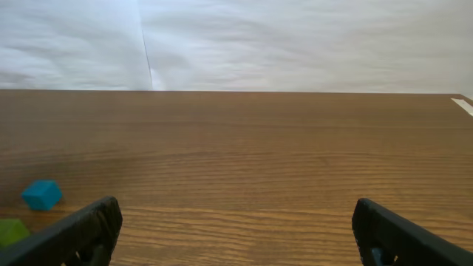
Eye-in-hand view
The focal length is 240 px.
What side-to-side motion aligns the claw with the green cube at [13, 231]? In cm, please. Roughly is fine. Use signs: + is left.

+24

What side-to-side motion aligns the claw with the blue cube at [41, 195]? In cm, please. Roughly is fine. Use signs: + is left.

+24

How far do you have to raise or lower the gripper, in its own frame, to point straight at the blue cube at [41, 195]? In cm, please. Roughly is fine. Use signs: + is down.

+13

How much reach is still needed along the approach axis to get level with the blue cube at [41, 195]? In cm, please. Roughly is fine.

15

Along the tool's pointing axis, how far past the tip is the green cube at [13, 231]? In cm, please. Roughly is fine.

10

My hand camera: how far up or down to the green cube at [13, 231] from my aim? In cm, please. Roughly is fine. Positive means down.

+14

